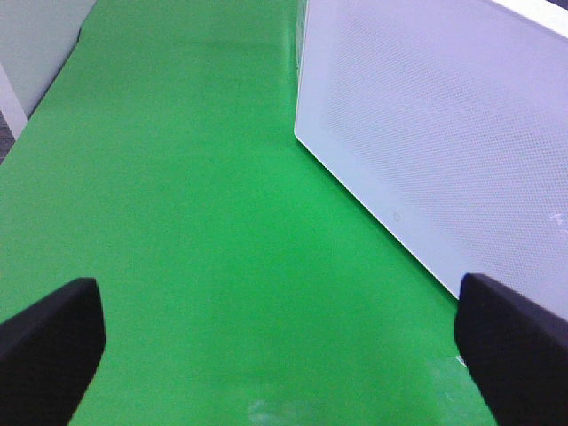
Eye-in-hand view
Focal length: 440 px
I need to know which is nearer the camera, the spot at pixel (115, 382) or the spot at pixel (493, 330). the spot at pixel (493, 330)
From this vantage point, how far off is the spot at pixel (287, 306)? No need to be exact. Say it as you would aloud. thirty-nine centimetres
how far the spot at pixel (287, 306) from the spot at pixel (493, 330)
No need to be exact. Say it as you would aloud. twenty-nine centimetres
